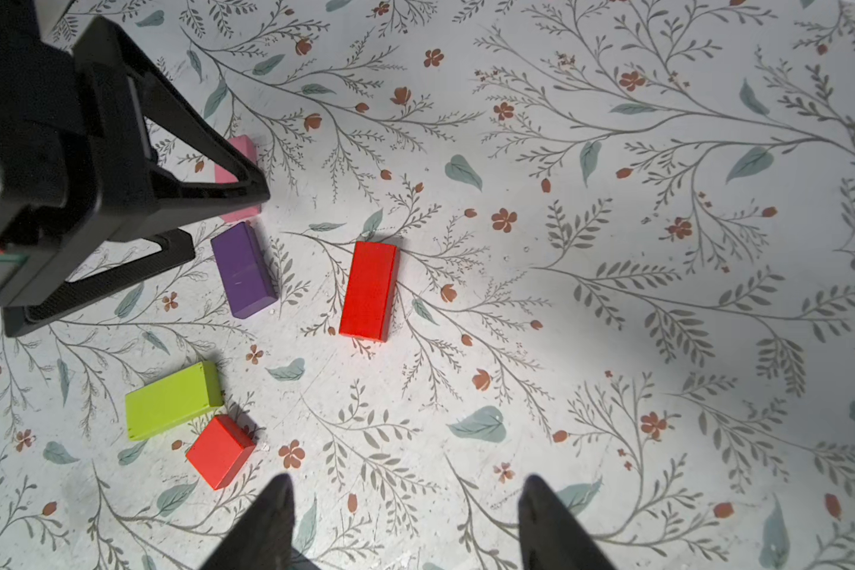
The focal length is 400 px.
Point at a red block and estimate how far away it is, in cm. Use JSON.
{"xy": [370, 290], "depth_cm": 26.2}
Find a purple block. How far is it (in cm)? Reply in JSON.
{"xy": [239, 260], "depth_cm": 28.5}
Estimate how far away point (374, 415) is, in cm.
25.5
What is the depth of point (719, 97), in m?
0.274
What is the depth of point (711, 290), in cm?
24.1
